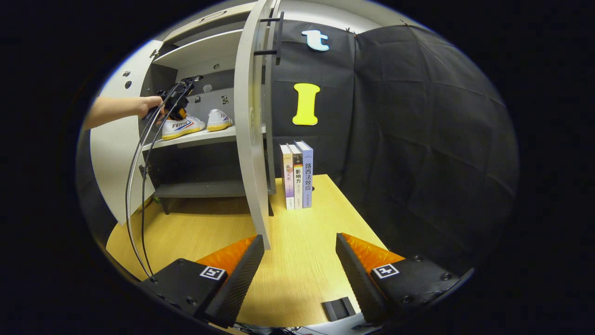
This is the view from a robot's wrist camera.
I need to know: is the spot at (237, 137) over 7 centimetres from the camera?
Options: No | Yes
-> Yes
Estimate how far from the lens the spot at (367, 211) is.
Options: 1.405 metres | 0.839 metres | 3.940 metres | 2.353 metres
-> 0.839 metres
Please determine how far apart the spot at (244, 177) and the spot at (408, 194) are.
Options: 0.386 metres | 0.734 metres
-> 0.734 metres
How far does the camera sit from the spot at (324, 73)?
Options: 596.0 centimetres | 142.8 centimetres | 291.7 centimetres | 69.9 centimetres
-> 69.9 centimetres
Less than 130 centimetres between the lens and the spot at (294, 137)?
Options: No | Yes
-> Yes
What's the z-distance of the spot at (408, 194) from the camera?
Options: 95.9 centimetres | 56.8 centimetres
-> 56.8 centimetres
